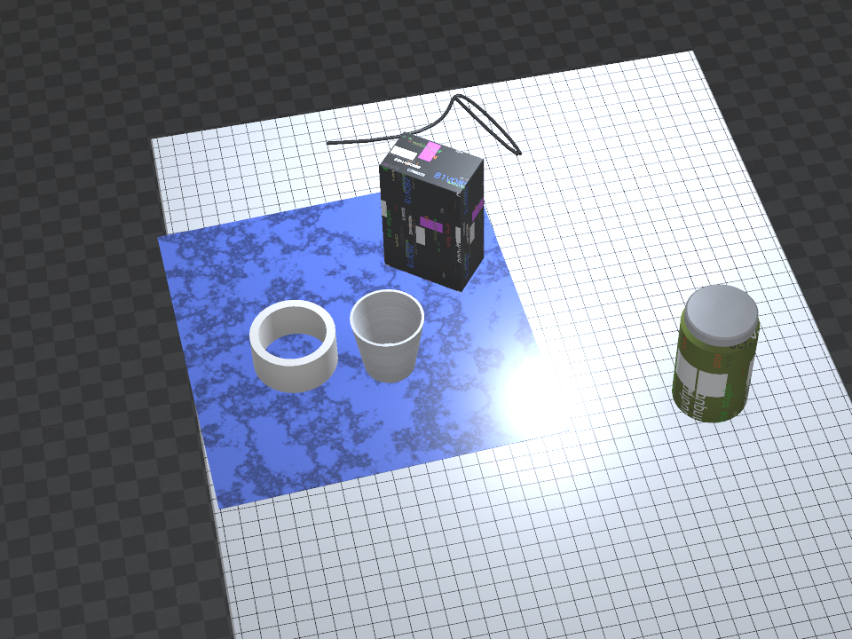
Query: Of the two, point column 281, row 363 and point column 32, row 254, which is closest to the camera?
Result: Point column 281, row 363.
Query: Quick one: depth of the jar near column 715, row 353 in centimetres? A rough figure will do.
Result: Roughly 197 cm.
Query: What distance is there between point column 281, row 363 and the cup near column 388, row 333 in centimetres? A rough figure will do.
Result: Roughly 13 cm.
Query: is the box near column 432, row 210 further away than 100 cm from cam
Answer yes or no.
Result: Yes.
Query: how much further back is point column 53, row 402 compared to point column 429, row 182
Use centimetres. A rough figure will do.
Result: Roughly 120 cm.
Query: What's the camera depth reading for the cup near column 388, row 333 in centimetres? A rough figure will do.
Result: Roughly 213 cm.
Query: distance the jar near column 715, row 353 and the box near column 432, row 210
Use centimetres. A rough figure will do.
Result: Roughly 36 cm.
